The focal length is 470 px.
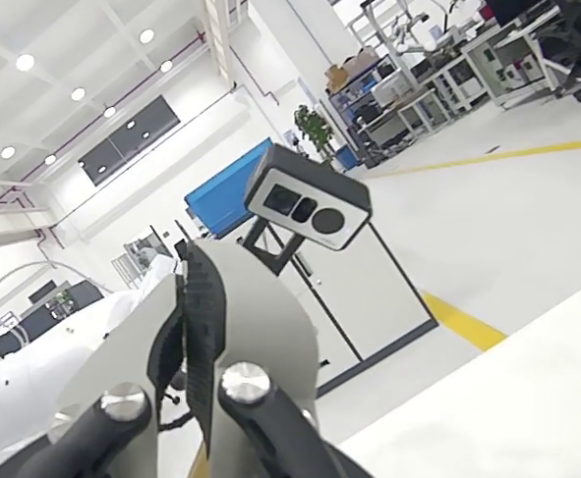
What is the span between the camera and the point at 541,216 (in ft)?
9.24

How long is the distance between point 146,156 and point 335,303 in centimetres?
495.2

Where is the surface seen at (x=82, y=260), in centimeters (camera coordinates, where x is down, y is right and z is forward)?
(27.2, -288.2, 618.9)

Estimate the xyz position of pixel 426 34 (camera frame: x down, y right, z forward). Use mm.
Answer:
(-2729, 1767, 7032)

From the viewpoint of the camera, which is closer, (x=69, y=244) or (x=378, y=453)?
(x=378, y=453)

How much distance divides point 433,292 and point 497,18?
135.07 inches

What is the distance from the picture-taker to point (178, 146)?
661.6 cm

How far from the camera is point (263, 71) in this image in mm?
7057

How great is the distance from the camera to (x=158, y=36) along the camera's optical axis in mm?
6716

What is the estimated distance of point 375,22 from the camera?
701.2cm

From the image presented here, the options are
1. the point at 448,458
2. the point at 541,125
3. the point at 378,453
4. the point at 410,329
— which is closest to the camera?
the point at 448,458

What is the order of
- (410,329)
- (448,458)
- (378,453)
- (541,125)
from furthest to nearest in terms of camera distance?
(541,125) → (410,329) → (378,453) → (448,458)

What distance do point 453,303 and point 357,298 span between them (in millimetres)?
481

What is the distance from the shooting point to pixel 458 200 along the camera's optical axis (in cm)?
399.6

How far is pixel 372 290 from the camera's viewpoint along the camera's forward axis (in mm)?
2366

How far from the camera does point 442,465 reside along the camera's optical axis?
42.7 centimetres

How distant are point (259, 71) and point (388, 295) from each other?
216.05 inches

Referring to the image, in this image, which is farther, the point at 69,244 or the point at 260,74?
the point at 260,74

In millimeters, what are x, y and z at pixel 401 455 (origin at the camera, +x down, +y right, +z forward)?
(205, 105, 466)

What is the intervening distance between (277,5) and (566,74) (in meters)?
2.94

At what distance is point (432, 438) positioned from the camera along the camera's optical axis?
467mm

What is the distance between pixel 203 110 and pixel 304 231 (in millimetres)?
6948

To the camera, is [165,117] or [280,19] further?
[165,117]
